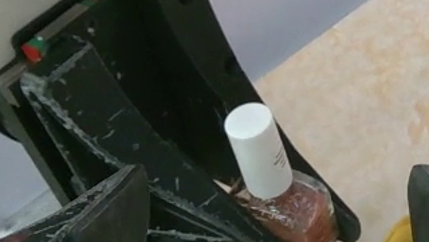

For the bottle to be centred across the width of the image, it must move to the left.
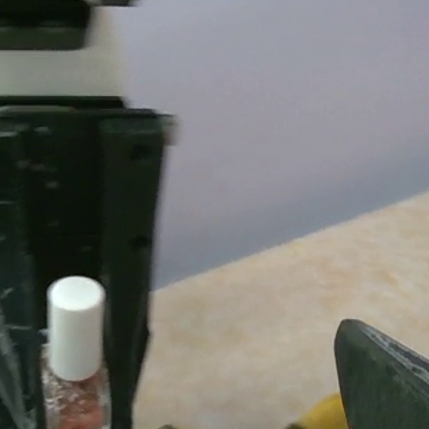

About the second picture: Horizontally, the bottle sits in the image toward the left.
